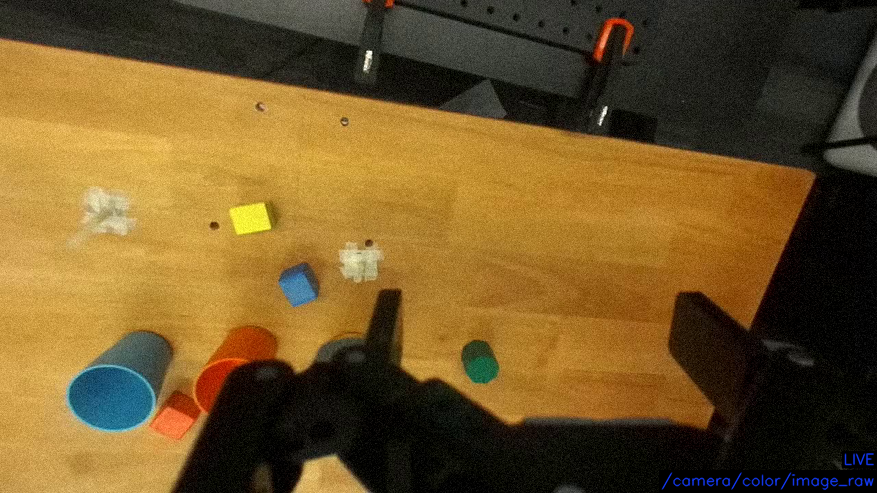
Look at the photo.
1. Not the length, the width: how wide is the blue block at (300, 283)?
about 3.7 centimeters
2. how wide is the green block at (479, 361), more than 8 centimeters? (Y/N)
N
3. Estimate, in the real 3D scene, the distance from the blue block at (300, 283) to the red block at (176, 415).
about 21.6 centimeters
